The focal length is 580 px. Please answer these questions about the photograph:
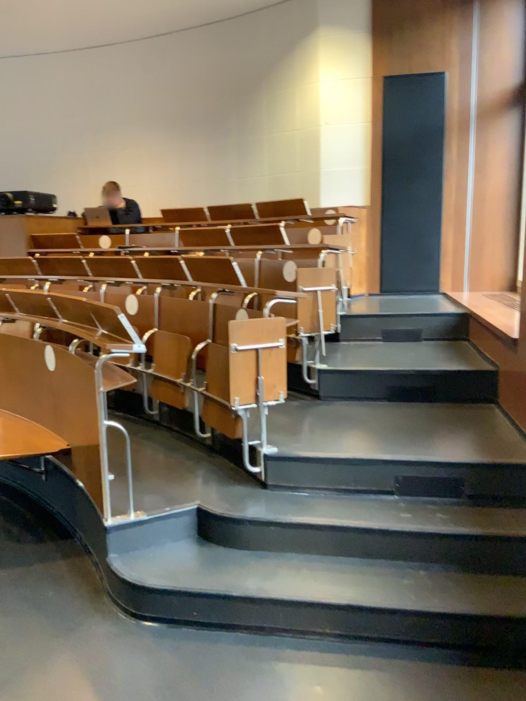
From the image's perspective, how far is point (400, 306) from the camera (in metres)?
4.98

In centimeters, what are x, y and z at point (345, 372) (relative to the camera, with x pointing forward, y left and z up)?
(373, -53, -19)

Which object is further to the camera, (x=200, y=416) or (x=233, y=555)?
(x=200, y=416)

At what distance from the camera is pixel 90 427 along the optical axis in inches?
115

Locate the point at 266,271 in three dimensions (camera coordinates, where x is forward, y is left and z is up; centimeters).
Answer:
(378, -3, 47)

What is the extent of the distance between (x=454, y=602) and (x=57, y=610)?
1602 millimetres

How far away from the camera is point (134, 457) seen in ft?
10.7

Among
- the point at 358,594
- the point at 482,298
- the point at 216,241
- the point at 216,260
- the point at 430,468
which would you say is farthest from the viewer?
the point at 216,241

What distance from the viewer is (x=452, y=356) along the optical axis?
159 inches

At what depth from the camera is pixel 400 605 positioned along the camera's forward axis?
7.11 feet

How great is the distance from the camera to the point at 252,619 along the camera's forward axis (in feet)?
7.40

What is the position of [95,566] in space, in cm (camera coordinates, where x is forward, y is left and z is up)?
(274, 78, -105)

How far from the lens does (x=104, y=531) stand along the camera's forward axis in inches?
108

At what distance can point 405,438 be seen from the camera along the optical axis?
306 centimetres

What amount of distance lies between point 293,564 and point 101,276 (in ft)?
9.39

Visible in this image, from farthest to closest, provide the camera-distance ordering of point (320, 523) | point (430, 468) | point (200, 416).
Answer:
point (200, 416) → point (430, 468) → point (320, 523)

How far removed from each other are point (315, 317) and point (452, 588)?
171cm

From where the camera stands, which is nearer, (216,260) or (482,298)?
(216,260)

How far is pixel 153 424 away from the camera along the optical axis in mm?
3822

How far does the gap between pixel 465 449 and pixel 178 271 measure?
7.21 feet

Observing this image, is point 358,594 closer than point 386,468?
Yes

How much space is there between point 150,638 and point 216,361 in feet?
5.12

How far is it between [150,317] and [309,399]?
3.95 ft
